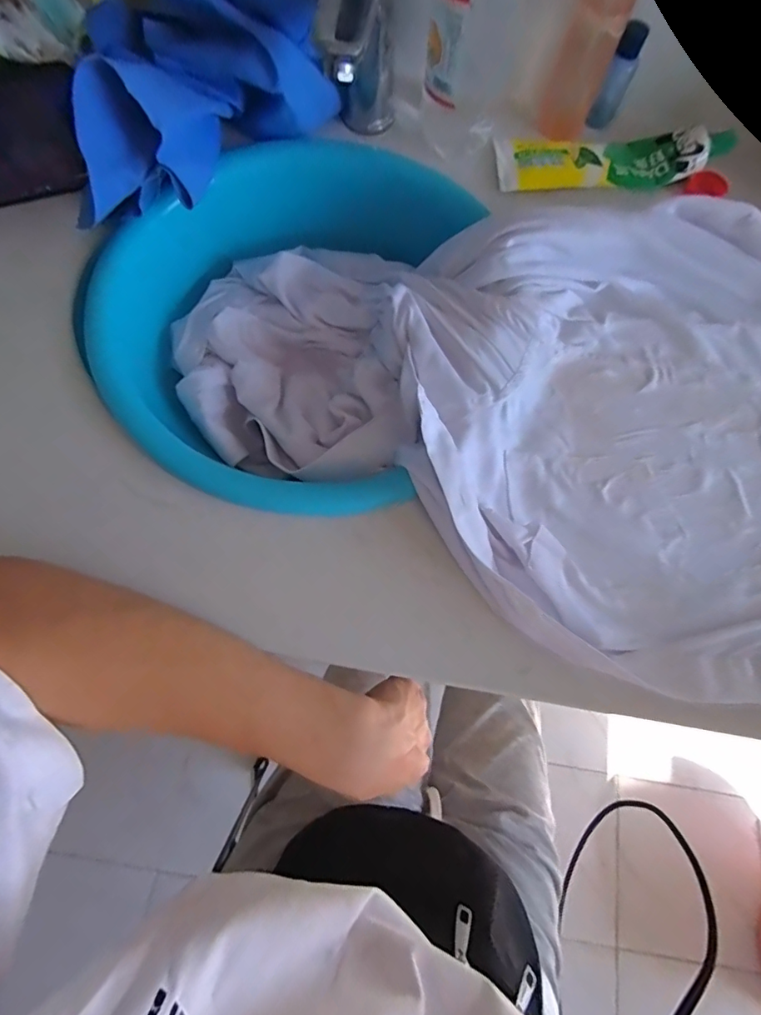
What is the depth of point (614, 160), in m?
0.408
